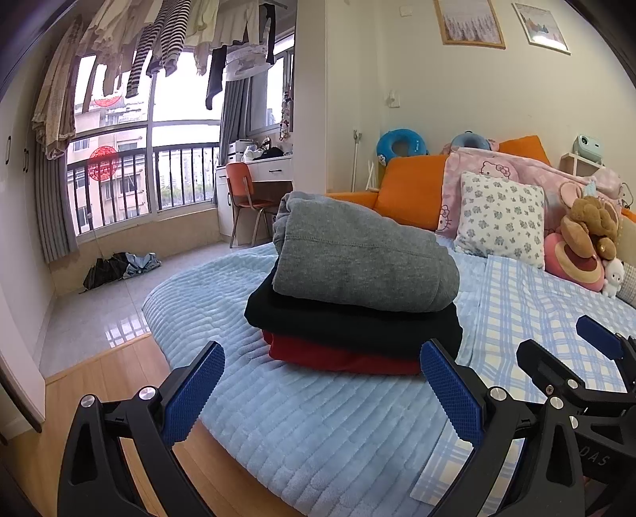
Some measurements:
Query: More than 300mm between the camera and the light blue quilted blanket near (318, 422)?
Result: no
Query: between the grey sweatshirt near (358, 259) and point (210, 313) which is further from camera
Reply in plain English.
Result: Between the grey sweatshirt near (358, 259) and point (210, 313), the greater distance from the camera belongs to point (210, 313).
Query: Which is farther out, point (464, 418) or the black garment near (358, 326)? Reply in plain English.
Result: As for point (464, 418) and the black garment near (358, 326), the farther away is the black garment near (358, 326).
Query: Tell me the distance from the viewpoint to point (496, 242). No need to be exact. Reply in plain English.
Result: The range from the camera to point (496, 242) is 716mm.
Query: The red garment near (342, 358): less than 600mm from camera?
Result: yes
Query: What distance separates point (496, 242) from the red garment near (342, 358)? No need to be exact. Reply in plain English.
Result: The red garment near (342, 358) lies at a distance from point (496, 242) of about 774mm.
